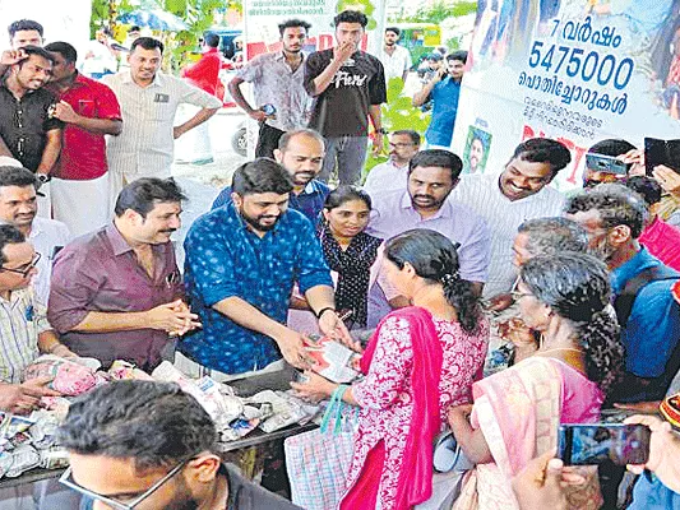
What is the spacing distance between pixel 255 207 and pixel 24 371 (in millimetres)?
993

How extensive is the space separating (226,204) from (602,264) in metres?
1.46

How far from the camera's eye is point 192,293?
10.2 feet

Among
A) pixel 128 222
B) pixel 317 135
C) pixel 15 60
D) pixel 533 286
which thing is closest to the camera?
pixel 533 286

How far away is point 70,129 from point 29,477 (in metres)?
3.19

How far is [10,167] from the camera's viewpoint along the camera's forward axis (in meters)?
3.27

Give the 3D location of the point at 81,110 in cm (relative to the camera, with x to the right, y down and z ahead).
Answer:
(-159, -89, 495)

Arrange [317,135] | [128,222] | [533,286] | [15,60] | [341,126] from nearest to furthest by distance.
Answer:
[533,286] < [128,222] < [317,135] < [15,60] < [341,126]

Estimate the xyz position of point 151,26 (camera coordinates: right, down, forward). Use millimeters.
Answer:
(-2028, -2460, 8707)

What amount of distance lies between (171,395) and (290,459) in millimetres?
1212

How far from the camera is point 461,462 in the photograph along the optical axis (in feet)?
8.12

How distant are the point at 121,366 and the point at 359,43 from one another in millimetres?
4312

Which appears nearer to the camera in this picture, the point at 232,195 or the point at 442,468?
the point at 442,468

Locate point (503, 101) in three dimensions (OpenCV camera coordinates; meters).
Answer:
(1.07, -1.01, 5.42)

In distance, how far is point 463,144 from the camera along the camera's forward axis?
5957 millimetres

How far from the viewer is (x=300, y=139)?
3.79m

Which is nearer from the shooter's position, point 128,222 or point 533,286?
point 533,286

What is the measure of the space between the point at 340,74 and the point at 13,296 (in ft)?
13.5

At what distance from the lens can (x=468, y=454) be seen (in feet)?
7.62

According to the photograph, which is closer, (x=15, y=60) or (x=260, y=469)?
(x=260, y=469)

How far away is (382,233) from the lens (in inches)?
145

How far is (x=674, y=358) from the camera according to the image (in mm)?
2875

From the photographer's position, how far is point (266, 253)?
3096 mm
